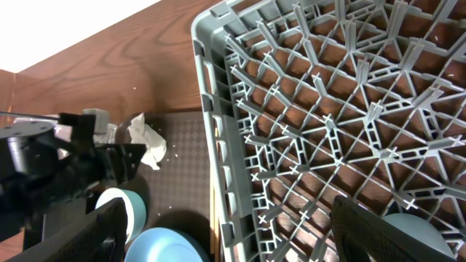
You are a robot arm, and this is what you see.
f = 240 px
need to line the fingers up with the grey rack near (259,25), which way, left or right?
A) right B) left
A
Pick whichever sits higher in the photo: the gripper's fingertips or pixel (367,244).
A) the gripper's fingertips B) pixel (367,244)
A
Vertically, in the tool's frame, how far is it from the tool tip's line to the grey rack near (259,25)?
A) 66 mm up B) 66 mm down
A
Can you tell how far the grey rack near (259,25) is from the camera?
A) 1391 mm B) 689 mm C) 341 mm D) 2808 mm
C
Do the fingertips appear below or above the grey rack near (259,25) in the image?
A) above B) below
B
